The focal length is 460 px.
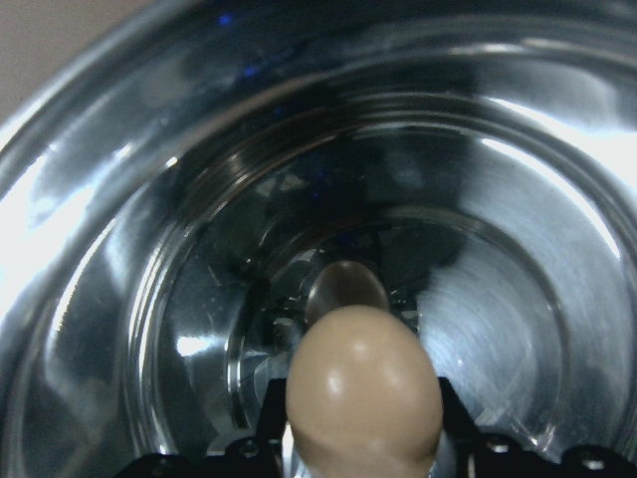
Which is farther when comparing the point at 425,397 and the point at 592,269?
the point at 592,269

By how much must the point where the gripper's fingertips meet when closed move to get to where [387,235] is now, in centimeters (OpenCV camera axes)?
(2.0, -6.0, 6.9)

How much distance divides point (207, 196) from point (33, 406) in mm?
116

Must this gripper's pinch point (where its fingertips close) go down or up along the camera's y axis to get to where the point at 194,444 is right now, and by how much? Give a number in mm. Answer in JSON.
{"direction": "down", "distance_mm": 24}

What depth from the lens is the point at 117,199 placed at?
7.41 inches

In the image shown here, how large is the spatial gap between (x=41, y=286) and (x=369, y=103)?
0.164 m

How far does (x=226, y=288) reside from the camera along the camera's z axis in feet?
0.810

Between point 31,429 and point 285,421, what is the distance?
0.418 feet

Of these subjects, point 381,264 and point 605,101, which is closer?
point 605,101

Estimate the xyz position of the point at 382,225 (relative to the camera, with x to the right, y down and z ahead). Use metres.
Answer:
(0.029, -0.006, 0.222)

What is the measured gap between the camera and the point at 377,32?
0.632 ft

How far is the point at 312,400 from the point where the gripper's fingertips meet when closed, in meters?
0.039

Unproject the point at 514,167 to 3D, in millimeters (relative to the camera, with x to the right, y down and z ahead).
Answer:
(101, -37, 242)

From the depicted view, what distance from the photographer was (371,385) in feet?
0.404

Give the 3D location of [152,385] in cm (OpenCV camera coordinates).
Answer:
(-8.7, 7.5, 23.5)

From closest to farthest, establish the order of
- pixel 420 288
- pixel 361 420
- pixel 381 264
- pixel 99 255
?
pixel 361 420 < pixel 99 255 < pixel 420 288 < pixel 381 264

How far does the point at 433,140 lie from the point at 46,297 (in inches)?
7.53

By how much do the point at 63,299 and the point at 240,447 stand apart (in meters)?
0.127

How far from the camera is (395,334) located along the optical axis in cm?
13.5

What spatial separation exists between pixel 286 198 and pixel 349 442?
144mm

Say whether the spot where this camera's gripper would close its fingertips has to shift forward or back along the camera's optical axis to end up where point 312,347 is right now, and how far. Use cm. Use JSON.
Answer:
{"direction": "back", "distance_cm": 2.4}

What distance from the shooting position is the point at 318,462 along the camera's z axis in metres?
0.126

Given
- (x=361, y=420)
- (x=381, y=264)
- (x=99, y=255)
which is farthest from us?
(x=381, y=264)

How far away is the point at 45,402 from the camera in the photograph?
0.195 m

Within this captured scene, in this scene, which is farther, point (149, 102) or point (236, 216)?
point (236, 216)

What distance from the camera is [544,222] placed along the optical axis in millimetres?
247

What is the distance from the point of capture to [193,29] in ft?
0.416
